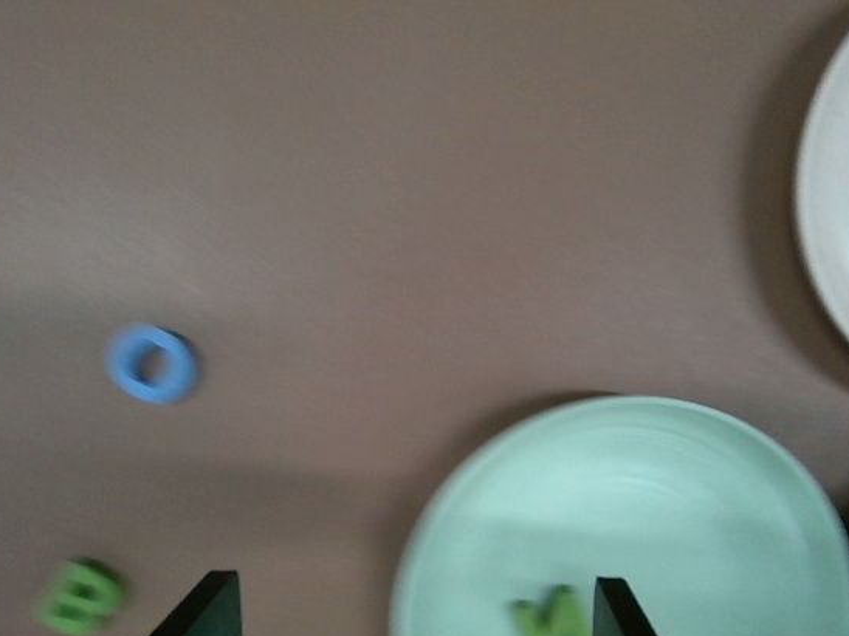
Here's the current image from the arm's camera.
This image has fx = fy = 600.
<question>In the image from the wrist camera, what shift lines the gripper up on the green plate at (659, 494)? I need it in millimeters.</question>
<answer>right: 102 / up: 0</answer>
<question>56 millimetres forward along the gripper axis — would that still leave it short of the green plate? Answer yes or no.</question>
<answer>Yes.</answer>
